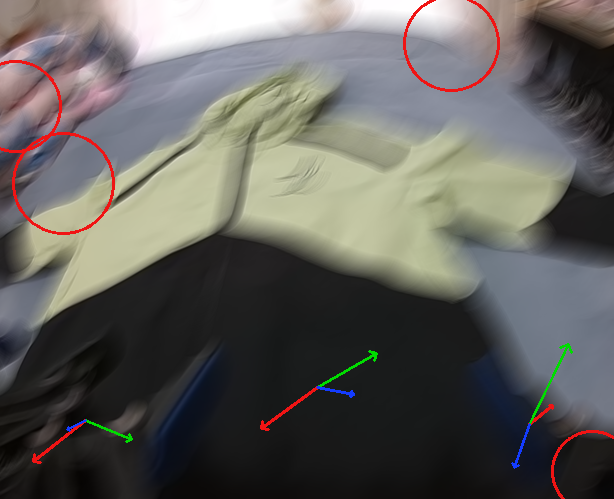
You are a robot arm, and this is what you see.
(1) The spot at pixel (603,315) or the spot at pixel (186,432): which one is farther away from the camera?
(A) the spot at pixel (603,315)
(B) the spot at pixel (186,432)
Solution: A
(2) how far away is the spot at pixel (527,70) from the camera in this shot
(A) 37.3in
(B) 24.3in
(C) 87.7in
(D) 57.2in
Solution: A
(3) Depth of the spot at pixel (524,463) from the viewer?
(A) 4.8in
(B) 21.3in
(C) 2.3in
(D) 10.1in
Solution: C
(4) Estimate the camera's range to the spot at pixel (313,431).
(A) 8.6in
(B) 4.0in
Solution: A
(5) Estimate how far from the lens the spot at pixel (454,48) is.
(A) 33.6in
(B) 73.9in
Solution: A
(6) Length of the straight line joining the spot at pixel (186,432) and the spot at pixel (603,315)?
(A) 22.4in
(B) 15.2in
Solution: B
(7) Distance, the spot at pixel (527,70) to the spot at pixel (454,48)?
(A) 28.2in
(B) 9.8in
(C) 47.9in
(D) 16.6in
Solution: D
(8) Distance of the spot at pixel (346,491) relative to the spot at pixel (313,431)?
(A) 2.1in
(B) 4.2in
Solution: A
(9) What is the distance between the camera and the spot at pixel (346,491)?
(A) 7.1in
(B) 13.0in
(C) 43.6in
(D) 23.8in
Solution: A
